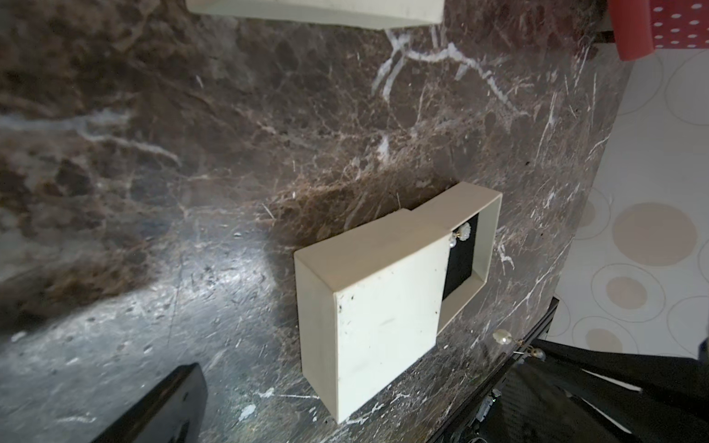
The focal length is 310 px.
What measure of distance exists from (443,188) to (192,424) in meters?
0.188

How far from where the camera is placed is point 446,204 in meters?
0.201

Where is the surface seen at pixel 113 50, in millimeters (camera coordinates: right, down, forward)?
(-68, -45, 83)

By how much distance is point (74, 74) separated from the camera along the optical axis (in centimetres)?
8.0

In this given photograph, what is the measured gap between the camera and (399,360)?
7.01 inches

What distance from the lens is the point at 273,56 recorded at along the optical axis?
0.113 m

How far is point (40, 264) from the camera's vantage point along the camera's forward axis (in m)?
0.089

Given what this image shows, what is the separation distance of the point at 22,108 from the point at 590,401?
10.69 inches

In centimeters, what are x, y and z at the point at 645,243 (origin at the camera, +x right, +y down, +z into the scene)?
(51.2, 3.5, 54.8)

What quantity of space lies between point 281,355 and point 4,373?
104 millimetres

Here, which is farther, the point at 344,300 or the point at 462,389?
the point at 462,389

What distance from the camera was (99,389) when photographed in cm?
11.2

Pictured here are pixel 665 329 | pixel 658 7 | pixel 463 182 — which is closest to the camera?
pixel 463 182

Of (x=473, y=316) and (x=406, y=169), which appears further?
(x=473, y=316)

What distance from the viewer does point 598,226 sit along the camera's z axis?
0.593 metres

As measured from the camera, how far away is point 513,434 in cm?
9.3

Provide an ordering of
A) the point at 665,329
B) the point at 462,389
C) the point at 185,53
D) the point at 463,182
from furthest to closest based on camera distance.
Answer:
the point at 665,329
the point at 462,389
the point at 463,182
the point at 185,53

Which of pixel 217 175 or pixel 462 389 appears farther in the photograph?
pixel 462 389

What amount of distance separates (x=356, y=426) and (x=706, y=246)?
0.616m

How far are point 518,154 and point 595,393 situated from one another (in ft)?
0.612

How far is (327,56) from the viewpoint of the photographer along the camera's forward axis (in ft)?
0.416

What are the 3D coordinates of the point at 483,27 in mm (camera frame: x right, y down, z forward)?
(81, -115, 190)

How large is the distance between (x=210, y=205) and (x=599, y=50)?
43.8 cm
